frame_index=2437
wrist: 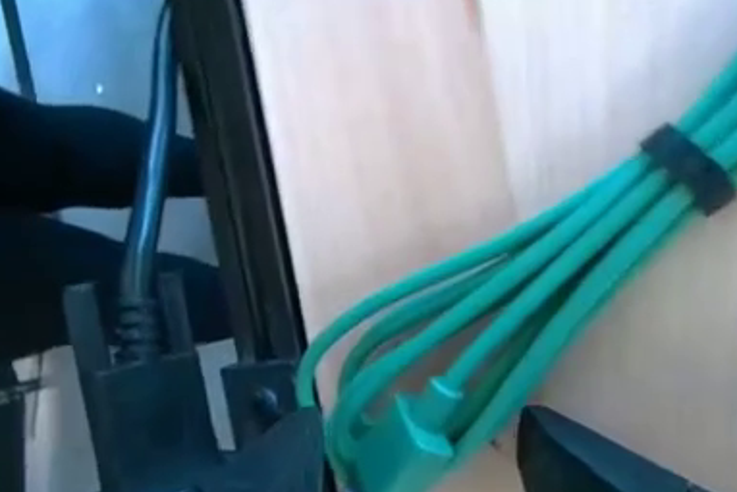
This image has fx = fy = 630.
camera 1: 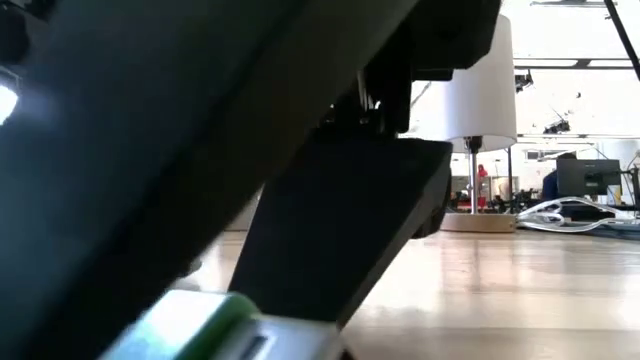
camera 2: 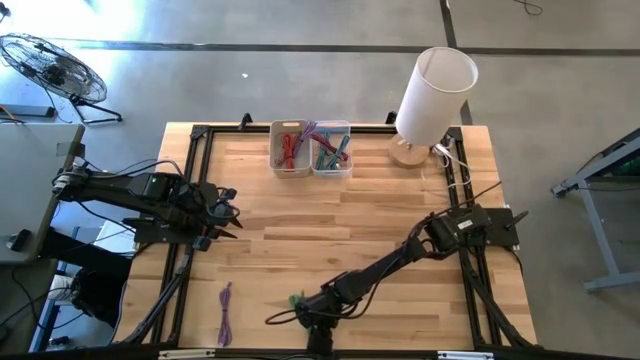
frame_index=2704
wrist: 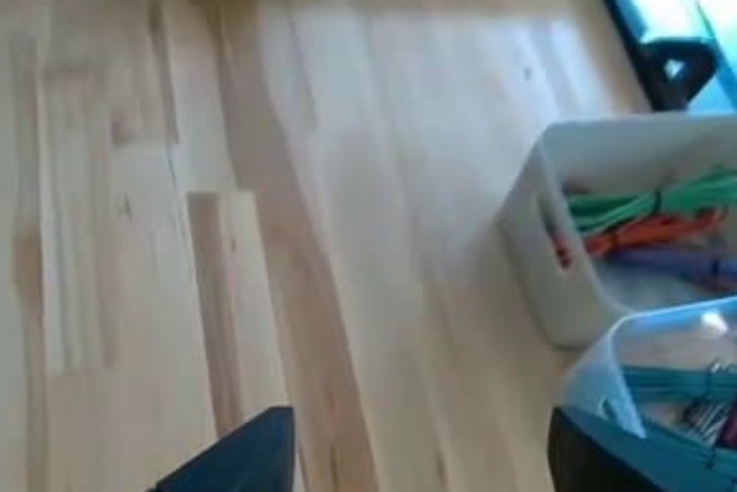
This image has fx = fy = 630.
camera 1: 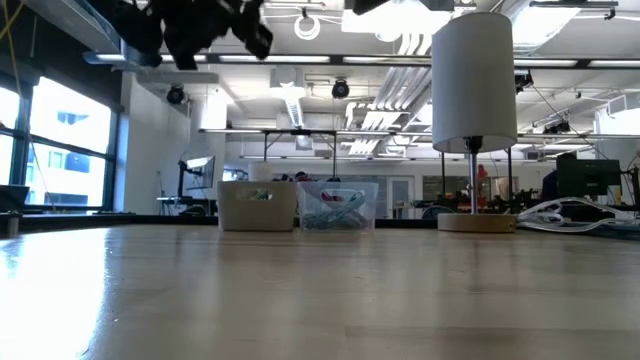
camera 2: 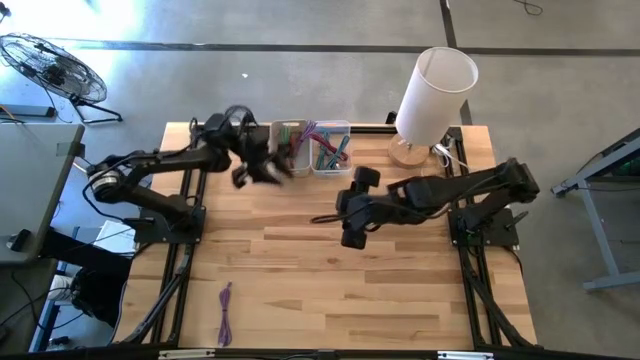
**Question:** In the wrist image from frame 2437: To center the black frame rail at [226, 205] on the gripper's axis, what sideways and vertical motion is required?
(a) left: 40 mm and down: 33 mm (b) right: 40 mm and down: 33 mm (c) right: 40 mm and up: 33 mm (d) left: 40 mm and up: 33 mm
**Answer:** (d) left: 40 mm and up: 33 mm

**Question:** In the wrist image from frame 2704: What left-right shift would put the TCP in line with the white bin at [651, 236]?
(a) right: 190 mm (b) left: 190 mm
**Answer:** (a) right: 190 mm

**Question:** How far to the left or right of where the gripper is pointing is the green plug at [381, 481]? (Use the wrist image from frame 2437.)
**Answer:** Left: 9 mm

